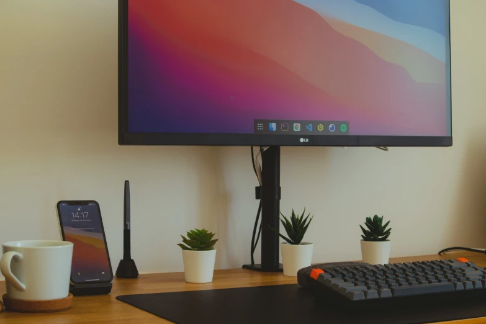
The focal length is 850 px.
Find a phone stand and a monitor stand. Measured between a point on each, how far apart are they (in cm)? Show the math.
Phone stand: at (90, 288), depth ≈ 133.0 cm
Monitor stand: at (269, 212), depth ≈ 159.7 cm
Gap in the image plane ≈ 30.5 cm
Depth gap = 159.7 − 133.0 = 26.7 cm
Total distance = √(gap in the image plane² + depth gap²) = √(30.5² + 26.7²) = 40.5 cm
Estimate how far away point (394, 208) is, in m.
1.839
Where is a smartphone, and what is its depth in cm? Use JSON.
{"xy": [85, 241], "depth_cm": 139.2}
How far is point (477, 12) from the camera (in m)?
1.950
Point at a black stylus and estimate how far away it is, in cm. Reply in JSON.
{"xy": [126, 259], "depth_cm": 150.3}
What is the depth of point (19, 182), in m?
1.502
